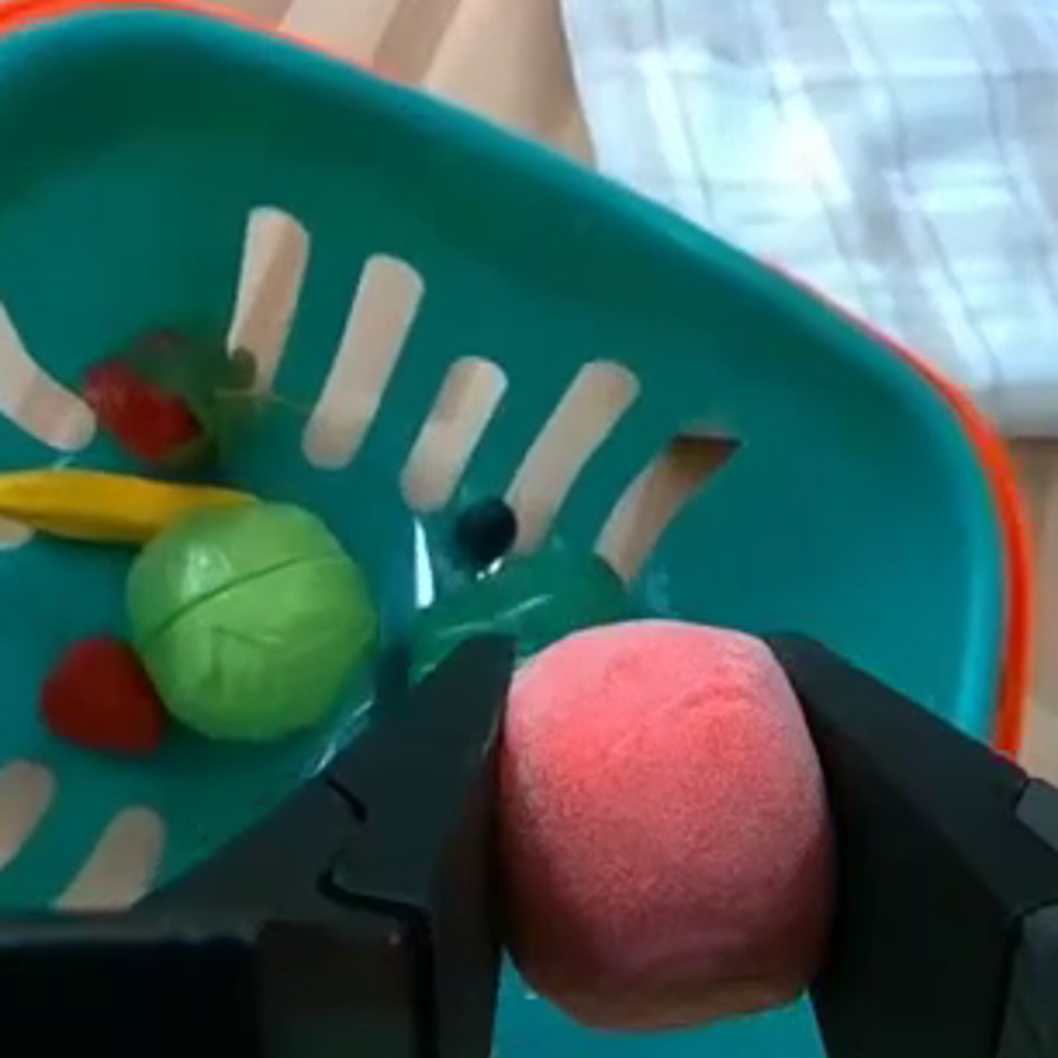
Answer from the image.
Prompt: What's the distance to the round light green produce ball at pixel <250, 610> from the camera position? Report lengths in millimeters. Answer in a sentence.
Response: It's 219 millimetres away.

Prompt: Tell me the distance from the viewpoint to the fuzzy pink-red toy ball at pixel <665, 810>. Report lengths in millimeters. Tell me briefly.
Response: 81 millimetres, roughly.

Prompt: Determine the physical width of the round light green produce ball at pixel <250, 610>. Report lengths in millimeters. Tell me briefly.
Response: Just about 45 millimetres.

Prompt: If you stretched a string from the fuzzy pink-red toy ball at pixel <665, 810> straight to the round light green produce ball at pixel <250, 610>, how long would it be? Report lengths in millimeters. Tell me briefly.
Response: approx 154 millimetres

